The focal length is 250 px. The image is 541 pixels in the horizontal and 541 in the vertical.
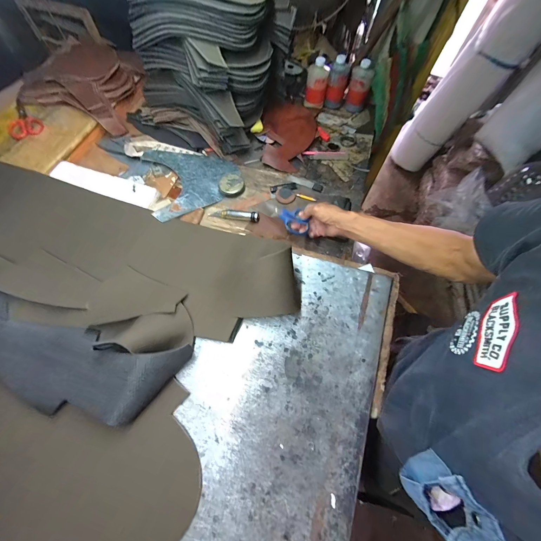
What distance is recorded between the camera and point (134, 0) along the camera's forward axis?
1.896ft

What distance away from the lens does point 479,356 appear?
10.72 inches

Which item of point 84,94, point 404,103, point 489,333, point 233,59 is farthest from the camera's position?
point 404,103

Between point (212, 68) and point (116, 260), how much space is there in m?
0.523

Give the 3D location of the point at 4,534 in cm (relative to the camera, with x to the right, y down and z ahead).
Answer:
(-45.8, 45.5, 43.9)

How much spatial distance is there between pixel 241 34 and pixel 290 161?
337 millimetres

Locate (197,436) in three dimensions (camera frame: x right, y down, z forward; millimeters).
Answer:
(-137, 312, 479)

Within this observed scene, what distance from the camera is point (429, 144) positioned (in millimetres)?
1790

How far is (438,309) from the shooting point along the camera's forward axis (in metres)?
1.392

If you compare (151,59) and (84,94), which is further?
(84,94)

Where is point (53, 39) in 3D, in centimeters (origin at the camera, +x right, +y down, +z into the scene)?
(-89.0, -94.8, 104.6)

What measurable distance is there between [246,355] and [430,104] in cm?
202.7

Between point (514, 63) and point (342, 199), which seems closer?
point (342, 199)

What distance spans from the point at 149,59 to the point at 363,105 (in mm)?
716

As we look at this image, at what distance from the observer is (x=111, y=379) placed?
1.460ft

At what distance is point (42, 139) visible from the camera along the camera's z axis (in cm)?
76.4

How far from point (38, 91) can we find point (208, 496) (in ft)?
4.031

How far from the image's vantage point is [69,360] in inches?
19.07

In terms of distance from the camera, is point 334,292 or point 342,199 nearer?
point 334,292

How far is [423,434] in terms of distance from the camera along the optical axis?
341 millimetres

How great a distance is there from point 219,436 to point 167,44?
2.991 feet

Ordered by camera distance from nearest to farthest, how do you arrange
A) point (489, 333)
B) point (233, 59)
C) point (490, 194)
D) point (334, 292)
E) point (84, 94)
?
point (489, 333) → point (334, 292) → point (233, 59) → point (84, 94) → point (490, 194)

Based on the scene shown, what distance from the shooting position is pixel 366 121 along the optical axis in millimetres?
915
